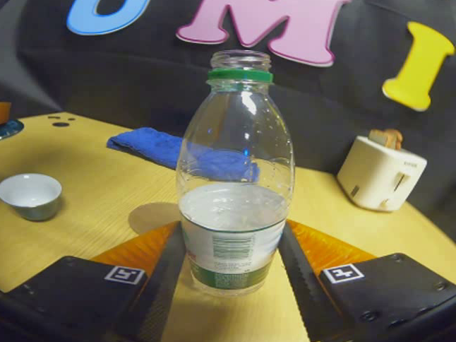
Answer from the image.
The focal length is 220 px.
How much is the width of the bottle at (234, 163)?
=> It's about 6.0 centimetres across.
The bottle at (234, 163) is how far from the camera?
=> About 9.9 centimetres from the camera.
